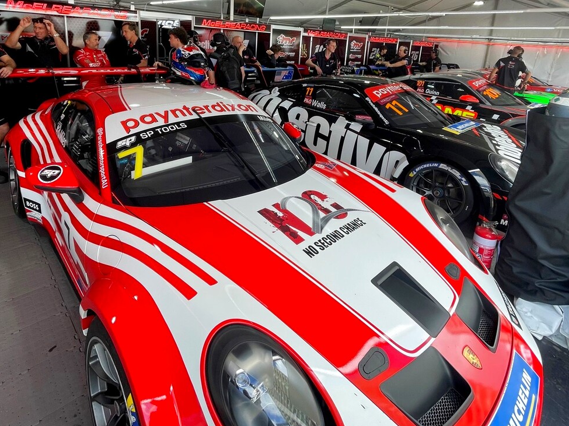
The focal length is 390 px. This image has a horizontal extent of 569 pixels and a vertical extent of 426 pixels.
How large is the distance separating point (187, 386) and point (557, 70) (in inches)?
794

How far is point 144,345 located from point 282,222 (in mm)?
701

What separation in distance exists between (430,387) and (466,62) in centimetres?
2141

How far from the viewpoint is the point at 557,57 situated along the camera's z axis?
16024mm

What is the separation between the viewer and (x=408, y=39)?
1856 centimetres

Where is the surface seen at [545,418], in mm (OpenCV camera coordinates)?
(1192, 939, 1756)

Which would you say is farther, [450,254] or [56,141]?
[56,141]

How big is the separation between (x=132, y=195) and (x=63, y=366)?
36.2 inches

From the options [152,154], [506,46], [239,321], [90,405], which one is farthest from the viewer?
[506,46]

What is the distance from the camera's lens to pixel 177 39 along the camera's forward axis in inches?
187

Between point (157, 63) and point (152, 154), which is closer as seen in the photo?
point (152, 154)

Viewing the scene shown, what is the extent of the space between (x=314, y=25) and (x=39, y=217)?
16.4m

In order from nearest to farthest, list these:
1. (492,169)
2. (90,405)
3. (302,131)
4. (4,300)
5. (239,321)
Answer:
1. (239,321)
2. (90,405)
3. (4,300)
4. (492,169)
5. (302,131)

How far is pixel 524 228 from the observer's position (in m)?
2.14

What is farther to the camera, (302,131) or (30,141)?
(302,131)

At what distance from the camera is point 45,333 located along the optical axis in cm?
207

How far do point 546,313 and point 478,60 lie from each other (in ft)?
65.0

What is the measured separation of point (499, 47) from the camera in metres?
17.8

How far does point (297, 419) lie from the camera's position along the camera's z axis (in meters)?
1.05

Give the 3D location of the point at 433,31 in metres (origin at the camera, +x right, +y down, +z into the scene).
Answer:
(7.65, -9.36, 19.93)

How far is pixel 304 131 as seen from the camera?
4.25m

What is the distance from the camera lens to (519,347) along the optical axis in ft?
4.73

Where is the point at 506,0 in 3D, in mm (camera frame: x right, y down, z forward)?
(9561, -9133, 16643)
